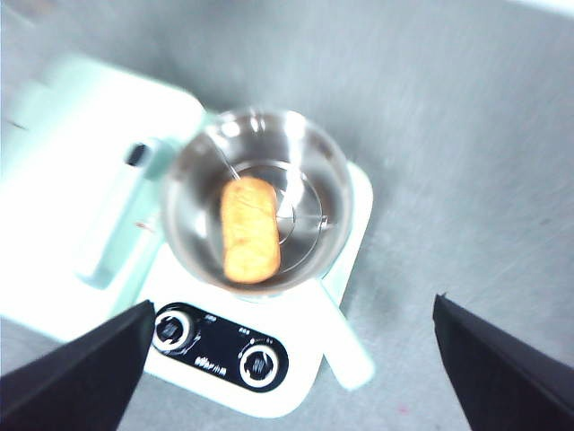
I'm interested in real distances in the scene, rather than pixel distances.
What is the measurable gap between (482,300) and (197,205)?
313 millimetres

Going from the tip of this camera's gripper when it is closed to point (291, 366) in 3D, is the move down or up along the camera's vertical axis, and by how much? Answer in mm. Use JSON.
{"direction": "down", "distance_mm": 108}

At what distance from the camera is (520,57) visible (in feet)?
1.675

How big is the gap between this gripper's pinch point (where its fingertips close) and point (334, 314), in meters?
0.202

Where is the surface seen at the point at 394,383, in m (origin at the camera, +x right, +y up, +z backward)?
(0.102, -0.173, -0.414)

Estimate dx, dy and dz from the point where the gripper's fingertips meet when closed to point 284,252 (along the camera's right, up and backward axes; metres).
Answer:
(-0.009, -0.002, -0.211)

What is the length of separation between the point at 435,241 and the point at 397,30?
0.905 feet

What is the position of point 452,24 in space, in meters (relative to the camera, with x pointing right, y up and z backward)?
(0.203, 0.244, -0.523)

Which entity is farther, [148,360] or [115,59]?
[115,59]

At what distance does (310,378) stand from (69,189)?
280 millimetres

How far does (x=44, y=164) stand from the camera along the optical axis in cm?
38.2

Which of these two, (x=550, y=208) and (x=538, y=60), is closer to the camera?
(x=550, y=208)

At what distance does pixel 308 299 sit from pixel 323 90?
0.286 meters

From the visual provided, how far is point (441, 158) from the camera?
0.476m

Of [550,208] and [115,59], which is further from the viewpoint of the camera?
[115,59]

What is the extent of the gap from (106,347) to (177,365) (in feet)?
0.984

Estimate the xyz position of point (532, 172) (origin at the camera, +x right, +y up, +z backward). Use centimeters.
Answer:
(27.5, 4.8, -47.1)

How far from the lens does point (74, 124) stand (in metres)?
0.391

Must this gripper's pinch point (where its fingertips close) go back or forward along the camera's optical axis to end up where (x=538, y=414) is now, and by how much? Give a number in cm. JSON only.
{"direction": "back", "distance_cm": 4.6}

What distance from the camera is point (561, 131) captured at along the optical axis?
484mm

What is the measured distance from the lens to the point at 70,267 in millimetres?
358

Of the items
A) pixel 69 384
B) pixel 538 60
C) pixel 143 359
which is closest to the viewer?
pixel 69 384

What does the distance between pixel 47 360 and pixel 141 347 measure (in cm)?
2.9

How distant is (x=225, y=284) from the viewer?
0.303 metres

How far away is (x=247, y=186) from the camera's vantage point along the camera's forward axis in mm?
335

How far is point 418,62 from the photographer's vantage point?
50.9cm

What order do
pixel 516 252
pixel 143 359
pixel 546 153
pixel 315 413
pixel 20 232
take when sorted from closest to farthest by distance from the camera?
pixel 143 359 < pixel 20 232 < pixel 315 413 < pixel 516 252 < pixel 546 153
